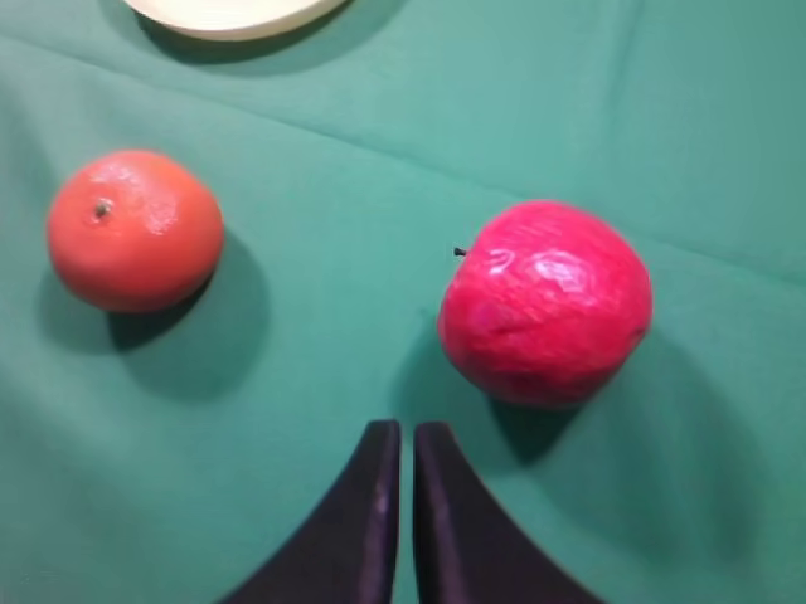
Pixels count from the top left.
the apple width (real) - 0.075 m
